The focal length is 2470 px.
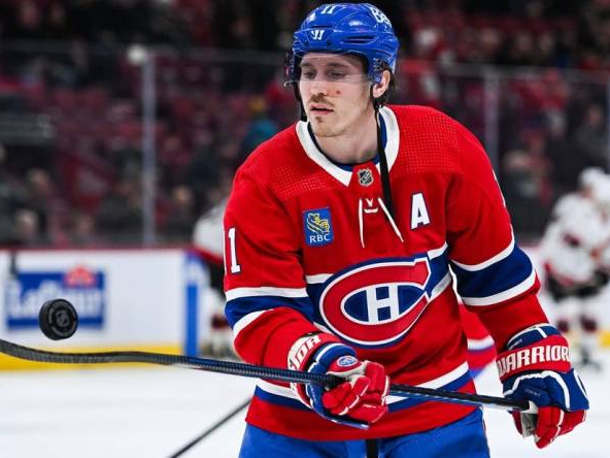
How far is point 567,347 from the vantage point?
4347 mm

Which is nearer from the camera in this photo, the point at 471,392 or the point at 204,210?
the point at 471,392

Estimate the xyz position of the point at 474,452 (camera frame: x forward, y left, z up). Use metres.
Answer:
(4.24, -0.29, -0.38)

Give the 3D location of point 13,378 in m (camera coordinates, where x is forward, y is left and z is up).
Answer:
(14.04, 1.66, -0.85)

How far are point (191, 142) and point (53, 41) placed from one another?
196 centimetres

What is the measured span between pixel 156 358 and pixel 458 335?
88cm

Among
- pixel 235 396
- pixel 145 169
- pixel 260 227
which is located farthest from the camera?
pixel 145 169

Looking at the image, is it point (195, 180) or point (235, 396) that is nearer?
point (235, 396)

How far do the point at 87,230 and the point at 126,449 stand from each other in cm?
571

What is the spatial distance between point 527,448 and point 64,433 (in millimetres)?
2040

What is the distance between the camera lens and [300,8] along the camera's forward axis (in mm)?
20366

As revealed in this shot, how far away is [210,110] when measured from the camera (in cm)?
1579

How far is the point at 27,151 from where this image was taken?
14521 millimetres

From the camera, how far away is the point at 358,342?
13.8 feet

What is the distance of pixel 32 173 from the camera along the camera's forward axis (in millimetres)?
14567

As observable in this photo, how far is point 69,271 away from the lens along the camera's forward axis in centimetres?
1492

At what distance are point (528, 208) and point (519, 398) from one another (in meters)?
13.1

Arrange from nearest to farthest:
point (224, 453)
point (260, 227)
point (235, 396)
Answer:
1. point (260, 227)
2. point (224, 453)
3. point (235, 396)

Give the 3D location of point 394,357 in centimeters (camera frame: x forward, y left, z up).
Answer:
(423, -15, -22)

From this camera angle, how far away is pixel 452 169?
414cm

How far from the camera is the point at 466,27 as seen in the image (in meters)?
22.3

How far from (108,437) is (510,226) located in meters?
5.84

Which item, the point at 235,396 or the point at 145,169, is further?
the point at 145,169
